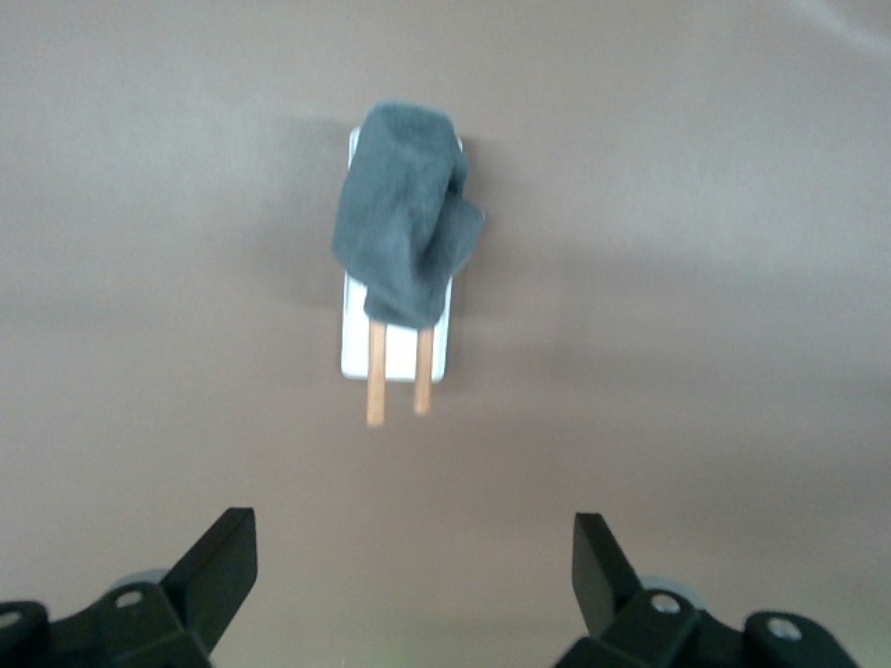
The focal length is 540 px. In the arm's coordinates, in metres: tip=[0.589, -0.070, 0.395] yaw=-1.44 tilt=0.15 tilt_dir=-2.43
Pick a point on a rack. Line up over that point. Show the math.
Rack: at (376, 397)
Going straight down, the gripper lands at: (407, 331)
Error right in the image ≈ -0.028 m
Error up in the image ≈ -0.044 m
Image right, in the arm's axes = (cos(yaw), sin(yaw)) = (cos(-1.44), sin(-1.44)) = (0.130, -0.991)
Image up, in the arm's axes = (-sin(yaw), cos(yaw)) = (0.991, 0.130)
Move = error right * image right + error up * image up = -0.028 * (0.130, -0.991) + (-0.044) * (0.991, 0.130) = (-0.047, 0.022) m
Goal = tip + move = (0.589, -0.070) + (-0.047, 0.022) = (0.542, -0.048) m
Distance to move = sqrt((-0.047)^2 + 0.022^2) = 0.052 m
Lined up to begin with (within 0.02 m)? 0.052 >= 0.02, so no
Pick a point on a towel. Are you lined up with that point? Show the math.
Towel: at (405, 231)
Going straight down, the gripper lands at: (407, 331)
Error right in the image ≈ 0.001 m
Error up in the image ≈ 0.091 m
Image right, in the arm's axes = (cos(yaw), sin(yaw)) = (cos(-1.44), sin(-1.44)) = (0.130, -0.991)
Image up, in the arm's axes = (-sin(yaw), cos(yaw)) = (0.991, 0.130)
Move = error right * image right + error up * image up = 0.001 * (0.130, -0.991) + 0.091 * (0.991, 0.130) = (0.090, 0.011) m
Goal = tip + move = (0.589, -0.070) + (0.090, 0.011) = (0.679, -0.059) m
Distance to move = sqrt(0.090^2 + 0.011^2) = 0.091 m
Lined up (within 0.02 m)? 0.091 >= 0.02, so no
